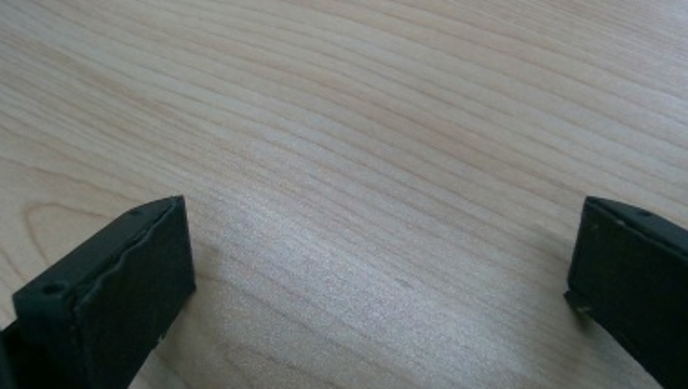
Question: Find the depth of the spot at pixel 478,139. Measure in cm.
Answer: Roughly 11.3 centimetres.

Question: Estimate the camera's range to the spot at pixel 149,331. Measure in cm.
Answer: Roughly 7.0 centimetres.

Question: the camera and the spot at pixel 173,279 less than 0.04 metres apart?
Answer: No.

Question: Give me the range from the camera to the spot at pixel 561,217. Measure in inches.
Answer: Roughly 4.0 inches.

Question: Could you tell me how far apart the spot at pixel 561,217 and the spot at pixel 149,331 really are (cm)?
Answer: Roughly 9.9 centimetres.

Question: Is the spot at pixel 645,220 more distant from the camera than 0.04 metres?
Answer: Yes.

